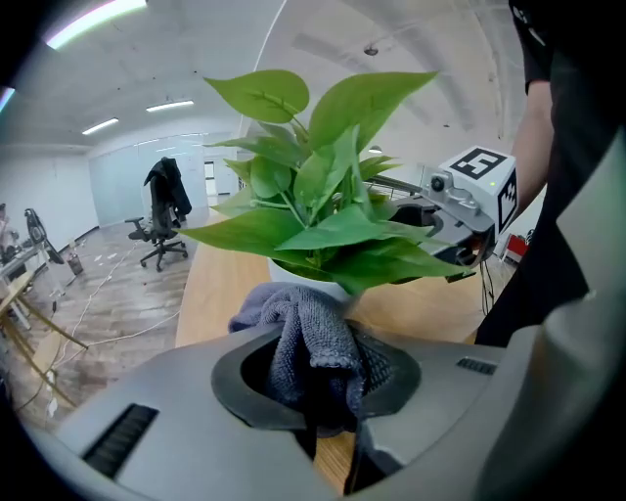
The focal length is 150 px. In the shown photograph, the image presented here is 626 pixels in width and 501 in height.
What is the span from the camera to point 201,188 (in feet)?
12.347

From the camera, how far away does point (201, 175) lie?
11.789 ft

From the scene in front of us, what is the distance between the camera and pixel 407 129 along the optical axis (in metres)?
4.098
